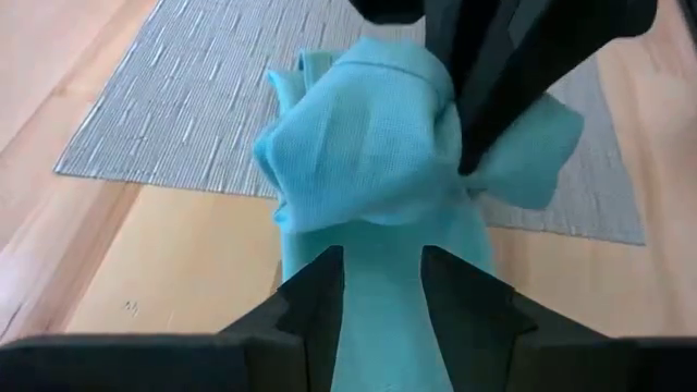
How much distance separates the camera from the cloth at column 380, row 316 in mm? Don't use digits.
One hundred eighty-three millimetres.
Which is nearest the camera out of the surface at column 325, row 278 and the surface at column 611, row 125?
The surface at column 325, row 278.
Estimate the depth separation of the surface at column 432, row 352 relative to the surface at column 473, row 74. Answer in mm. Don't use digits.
Fifty-nine millimetres.
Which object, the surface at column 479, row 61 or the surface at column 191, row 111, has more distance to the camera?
The surface at column 191, row 111.
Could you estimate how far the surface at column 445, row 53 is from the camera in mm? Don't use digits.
One hundred twenty-three millimetres.
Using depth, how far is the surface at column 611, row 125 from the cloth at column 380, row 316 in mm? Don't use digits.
Two hundred thirty-three millimetres.
